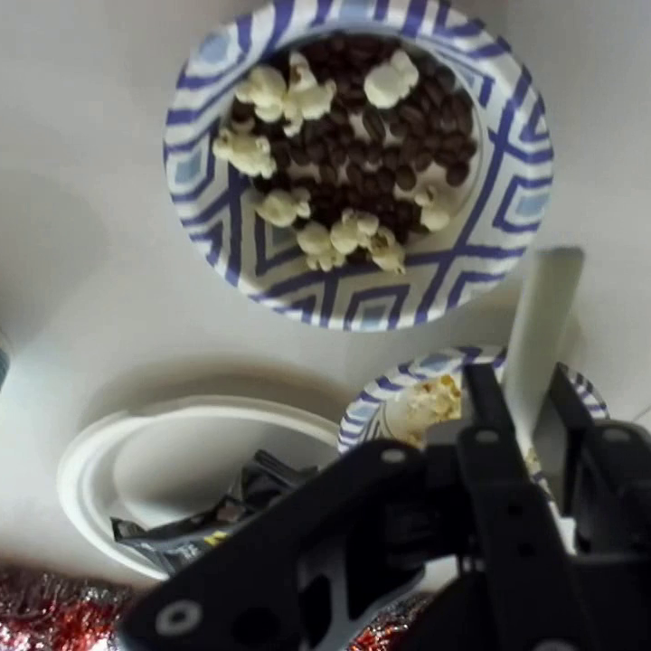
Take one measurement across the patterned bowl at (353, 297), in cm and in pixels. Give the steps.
Physical size ≈ 14.8 cm
Edges: (165, 165), (551, 165)
Size in the image = 551 − 165 = 386 px
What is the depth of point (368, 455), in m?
0.12
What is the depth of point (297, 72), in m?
0.25
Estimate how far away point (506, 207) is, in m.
0.27
